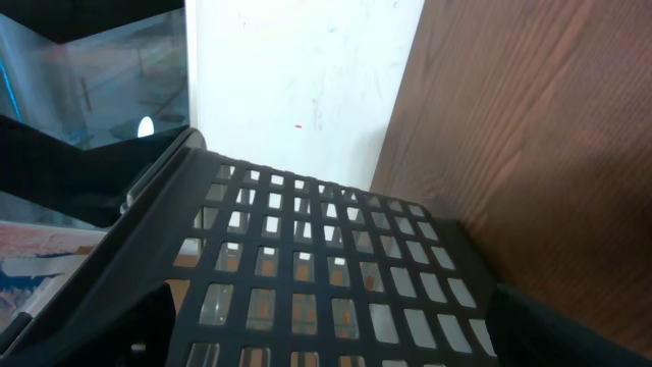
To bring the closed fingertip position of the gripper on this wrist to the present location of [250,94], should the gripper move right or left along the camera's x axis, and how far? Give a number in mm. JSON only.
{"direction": "left", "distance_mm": 139}

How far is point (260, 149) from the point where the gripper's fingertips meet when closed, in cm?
56.2

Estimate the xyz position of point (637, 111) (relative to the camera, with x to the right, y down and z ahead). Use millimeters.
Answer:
(145, -34, 154)

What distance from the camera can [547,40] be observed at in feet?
0.704

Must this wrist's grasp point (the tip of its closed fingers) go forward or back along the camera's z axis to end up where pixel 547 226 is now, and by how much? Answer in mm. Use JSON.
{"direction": "forward", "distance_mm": 110}

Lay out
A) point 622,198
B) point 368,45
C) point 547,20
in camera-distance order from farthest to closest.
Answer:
point 368,45 > point 547,20 > point 622,198

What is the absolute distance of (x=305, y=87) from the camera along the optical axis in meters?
0.580

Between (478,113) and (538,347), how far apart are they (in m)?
0.262

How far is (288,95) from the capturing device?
587mm

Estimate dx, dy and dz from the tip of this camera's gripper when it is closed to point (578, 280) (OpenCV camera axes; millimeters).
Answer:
(138, 19, 84)

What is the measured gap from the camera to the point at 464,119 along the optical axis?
32.7 cm

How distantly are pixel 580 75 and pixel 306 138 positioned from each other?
1.553 ft

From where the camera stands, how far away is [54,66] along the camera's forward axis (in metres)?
0.707

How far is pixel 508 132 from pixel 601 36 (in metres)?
0.085

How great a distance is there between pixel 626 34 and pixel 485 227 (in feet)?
0.516

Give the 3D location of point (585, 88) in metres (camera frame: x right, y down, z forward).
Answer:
(0.144, -0.054, 0.183)

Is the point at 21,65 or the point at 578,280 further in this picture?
the point at 21,65

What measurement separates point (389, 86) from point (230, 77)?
277 millimetres

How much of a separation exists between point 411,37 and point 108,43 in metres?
0.618

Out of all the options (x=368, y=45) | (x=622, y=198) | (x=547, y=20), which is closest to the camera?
(x=622, y=198)

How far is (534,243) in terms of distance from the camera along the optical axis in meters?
0.215

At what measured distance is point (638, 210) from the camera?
5.93 inches

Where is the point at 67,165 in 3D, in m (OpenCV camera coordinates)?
(-0.510, -0.036, 0.639)

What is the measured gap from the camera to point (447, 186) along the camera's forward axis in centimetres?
35.3

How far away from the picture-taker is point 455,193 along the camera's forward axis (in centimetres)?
33.3

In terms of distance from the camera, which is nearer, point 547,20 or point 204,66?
point 547,20

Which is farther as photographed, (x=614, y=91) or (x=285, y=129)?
(x=285, y=129)
